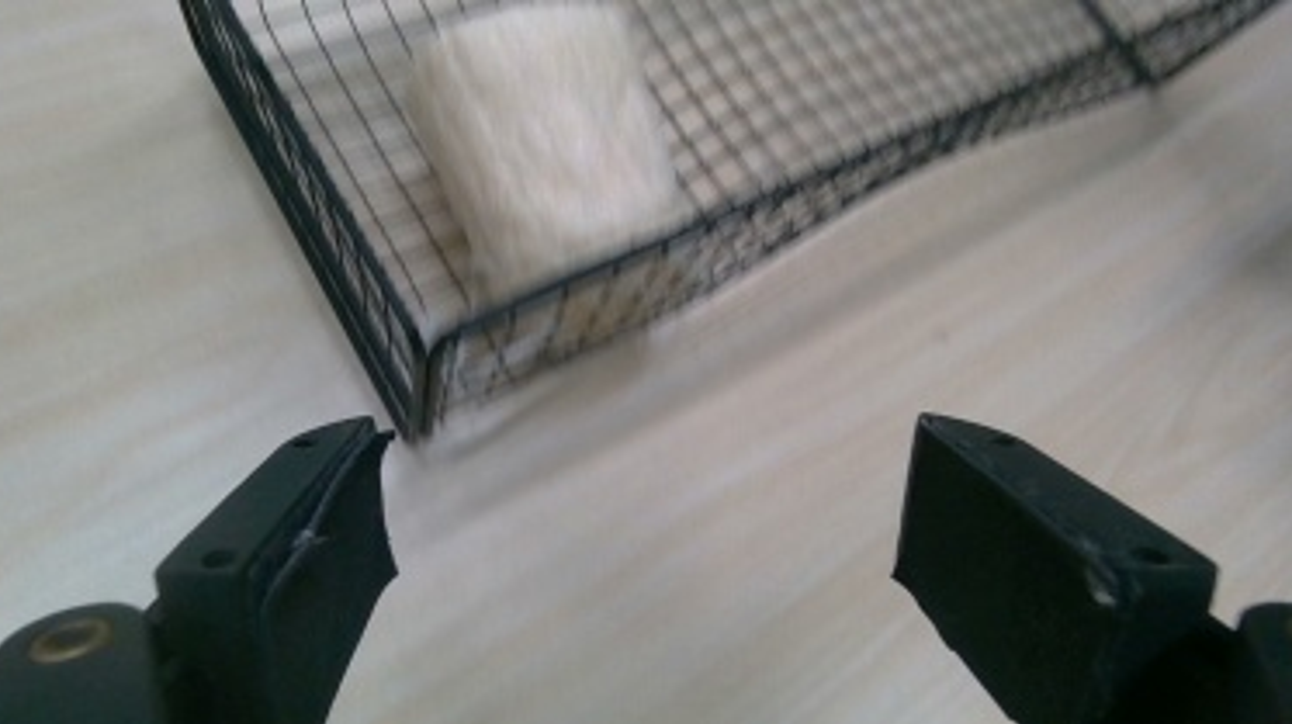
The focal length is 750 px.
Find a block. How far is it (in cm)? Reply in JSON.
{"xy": [549, 119], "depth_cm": 18.1}
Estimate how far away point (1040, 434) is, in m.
0.269
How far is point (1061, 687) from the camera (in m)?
0.071
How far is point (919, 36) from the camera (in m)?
0.315
